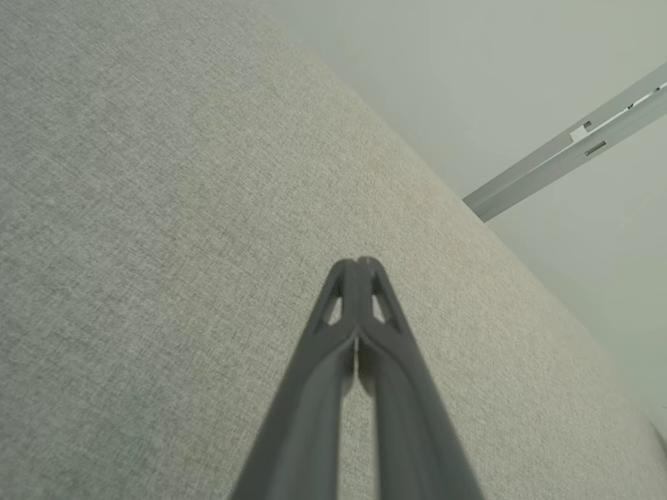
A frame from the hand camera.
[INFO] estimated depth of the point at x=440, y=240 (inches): 13.5
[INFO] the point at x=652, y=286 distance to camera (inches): 33.1
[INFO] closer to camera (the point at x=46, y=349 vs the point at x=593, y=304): point at x=46, y=349
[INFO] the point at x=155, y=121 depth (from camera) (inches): 8.0
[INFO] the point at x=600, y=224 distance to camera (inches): 30.8
